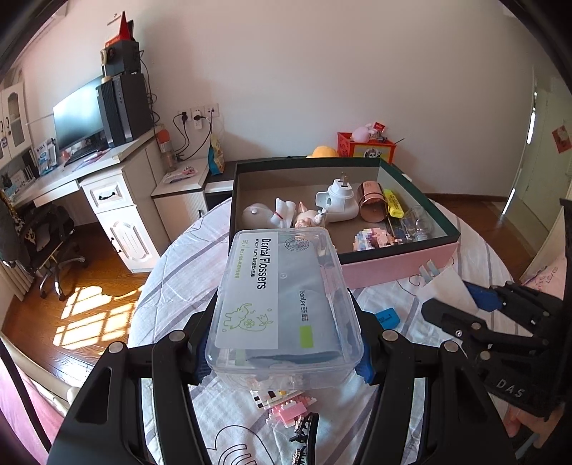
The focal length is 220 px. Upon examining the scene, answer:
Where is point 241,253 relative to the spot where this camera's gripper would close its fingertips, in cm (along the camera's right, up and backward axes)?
(-2.1, 2.5, 1.6)

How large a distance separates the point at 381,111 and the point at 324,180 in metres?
1.228

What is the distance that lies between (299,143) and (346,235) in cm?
117.4

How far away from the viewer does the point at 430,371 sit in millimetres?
58

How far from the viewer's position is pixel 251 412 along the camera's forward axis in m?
0.135

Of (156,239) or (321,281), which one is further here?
(156,239)

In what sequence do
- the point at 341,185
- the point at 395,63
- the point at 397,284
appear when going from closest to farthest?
the point at 397,284
the point at 341,185
the point at 395,63

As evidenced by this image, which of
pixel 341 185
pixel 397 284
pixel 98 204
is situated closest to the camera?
pixel 397 284

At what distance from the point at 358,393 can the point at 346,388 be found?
11 millimetres

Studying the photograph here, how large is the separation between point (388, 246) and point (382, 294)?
0.060 m

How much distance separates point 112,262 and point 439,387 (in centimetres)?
170.8

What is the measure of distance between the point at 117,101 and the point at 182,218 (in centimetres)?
74.0

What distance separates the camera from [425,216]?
0.878 feet

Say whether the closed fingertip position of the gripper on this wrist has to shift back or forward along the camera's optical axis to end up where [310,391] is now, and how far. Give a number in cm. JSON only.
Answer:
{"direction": "forward", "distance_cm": 2.0}

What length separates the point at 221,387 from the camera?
15.1 cm

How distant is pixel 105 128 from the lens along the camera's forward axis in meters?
0.745

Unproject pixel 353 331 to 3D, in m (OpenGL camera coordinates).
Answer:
(0.028, -0.038, -0.078)

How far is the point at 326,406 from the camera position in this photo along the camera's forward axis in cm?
13.8

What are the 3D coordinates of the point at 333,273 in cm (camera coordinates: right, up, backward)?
(2.5, -1.8, -10.4)

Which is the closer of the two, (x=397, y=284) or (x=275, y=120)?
(x=397, y=284)

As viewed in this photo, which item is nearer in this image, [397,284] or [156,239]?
[397,284]

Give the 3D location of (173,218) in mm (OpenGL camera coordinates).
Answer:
(-596, 94, -1117)

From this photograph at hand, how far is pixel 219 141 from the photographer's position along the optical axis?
123.0 cm

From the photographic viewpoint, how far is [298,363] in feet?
0.228

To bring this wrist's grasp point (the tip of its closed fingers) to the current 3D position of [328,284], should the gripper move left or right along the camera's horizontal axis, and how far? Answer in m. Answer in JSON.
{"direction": "right", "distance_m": 0.022}

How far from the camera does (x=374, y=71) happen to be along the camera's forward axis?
3.316 feet

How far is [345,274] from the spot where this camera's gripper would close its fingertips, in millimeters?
103
